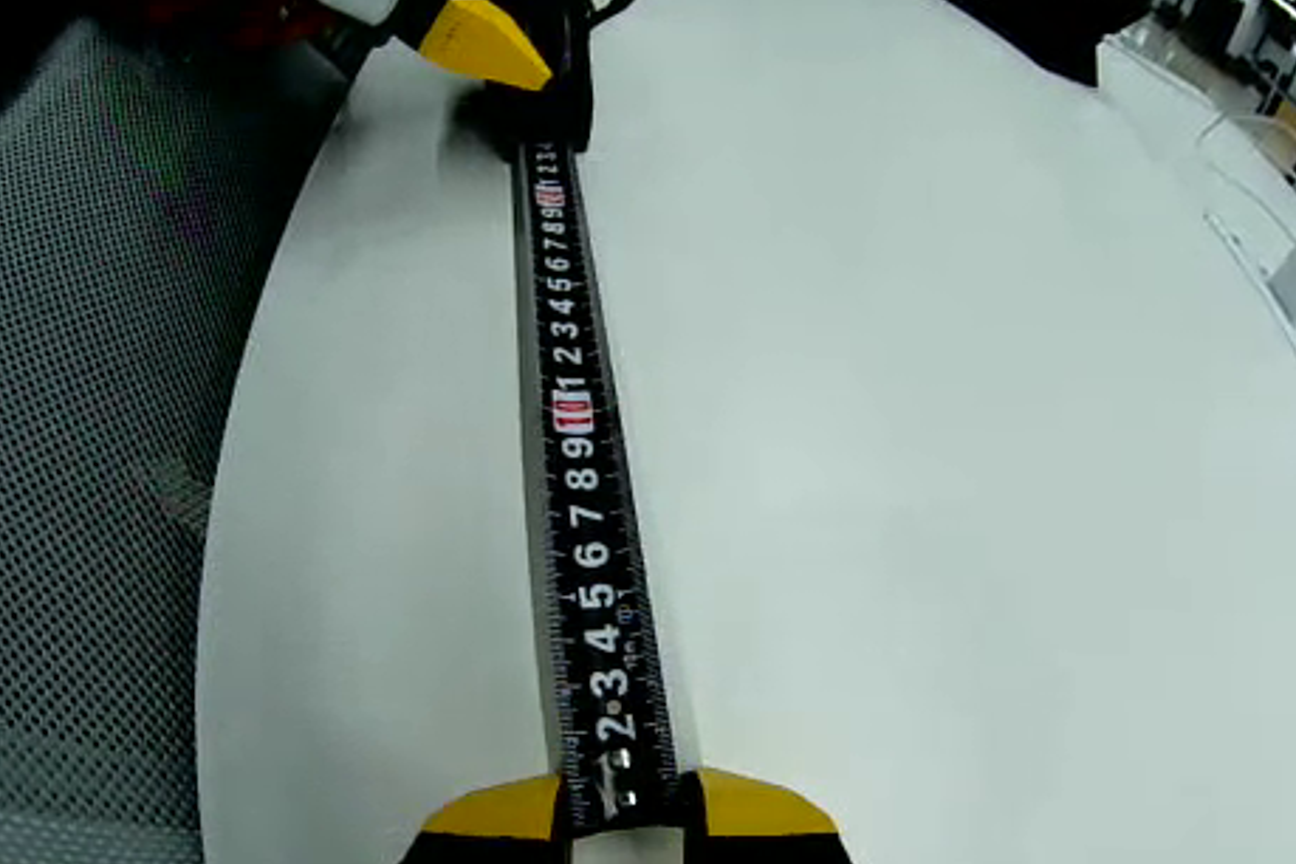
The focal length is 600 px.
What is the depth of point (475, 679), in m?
0.136
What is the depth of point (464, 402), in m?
0.168
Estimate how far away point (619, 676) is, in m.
0.118
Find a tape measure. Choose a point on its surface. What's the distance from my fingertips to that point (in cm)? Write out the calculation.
Where the fingertips would meet: at (646, 749), depth ≈ 12.5 cm
Tape measure: at (597, 622), depth ≈ 12.5 cm
Forward = object depth - fingertip depth = 12.5 - 12.5 = 0.0 cm
Right of the fingertips ≈ -1.1 cm
Down from the fingertips ≈ -3.1 cm
Distance = √(forward² + right² + down²) = √(0.0² + (-1.1)² + (-3.1)²) = 3.3 cm
